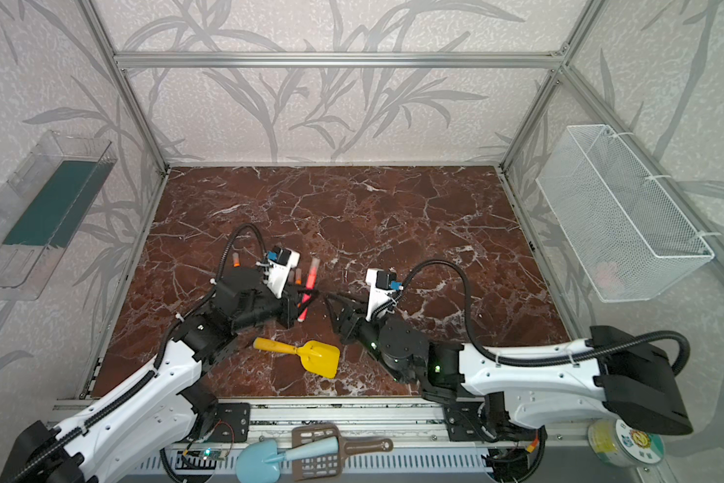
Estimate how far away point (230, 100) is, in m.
1.088
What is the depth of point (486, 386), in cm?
54.2
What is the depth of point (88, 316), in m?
0.894
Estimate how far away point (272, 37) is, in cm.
94.3
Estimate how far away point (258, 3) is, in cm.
87.8
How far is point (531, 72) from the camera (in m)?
1.025
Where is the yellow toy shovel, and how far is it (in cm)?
(319, 357), 82.4 cm
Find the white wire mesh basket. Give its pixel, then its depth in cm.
(628, 230), 64.6 cm
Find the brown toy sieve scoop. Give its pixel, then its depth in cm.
(331, 465), 71.1 cm
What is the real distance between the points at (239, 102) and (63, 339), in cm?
74.7
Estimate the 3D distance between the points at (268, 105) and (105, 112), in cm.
44.2
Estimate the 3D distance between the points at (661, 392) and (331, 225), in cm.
76.3
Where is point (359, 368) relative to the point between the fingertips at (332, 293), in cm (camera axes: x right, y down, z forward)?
6.4, 19.7, 9.6
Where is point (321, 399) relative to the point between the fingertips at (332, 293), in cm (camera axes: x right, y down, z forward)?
-2.1, 24.6, 5.9
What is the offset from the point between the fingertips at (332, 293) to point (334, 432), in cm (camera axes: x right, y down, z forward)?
0.3, 27.8, -0.4
